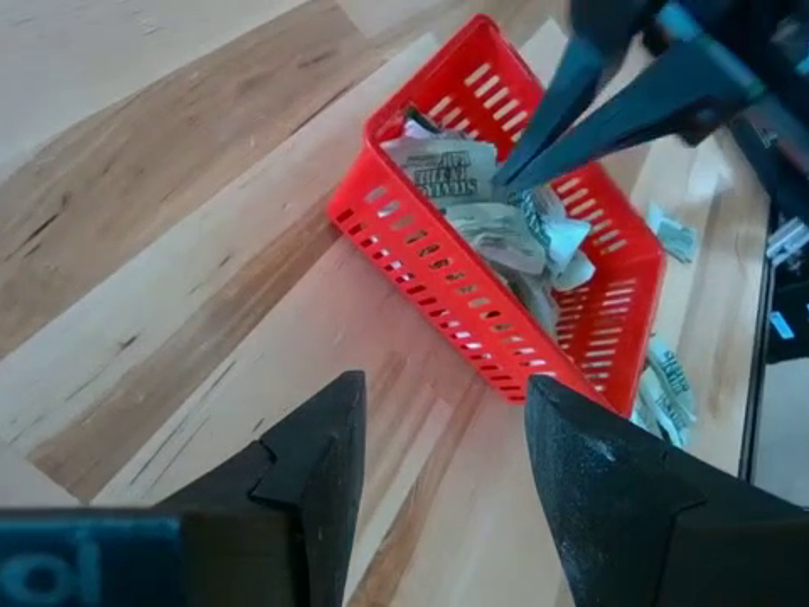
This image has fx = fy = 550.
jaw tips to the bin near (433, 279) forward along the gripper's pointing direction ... 11 centimeters
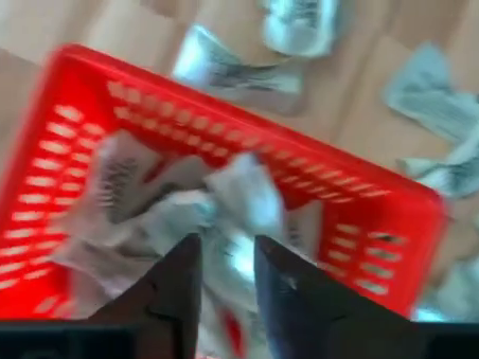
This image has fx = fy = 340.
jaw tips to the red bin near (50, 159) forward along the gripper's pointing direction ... 3 centimeters
